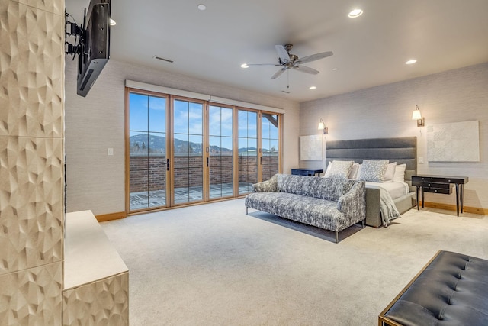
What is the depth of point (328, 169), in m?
5.840
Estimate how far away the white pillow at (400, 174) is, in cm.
509.8
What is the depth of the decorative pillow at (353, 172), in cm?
555.1
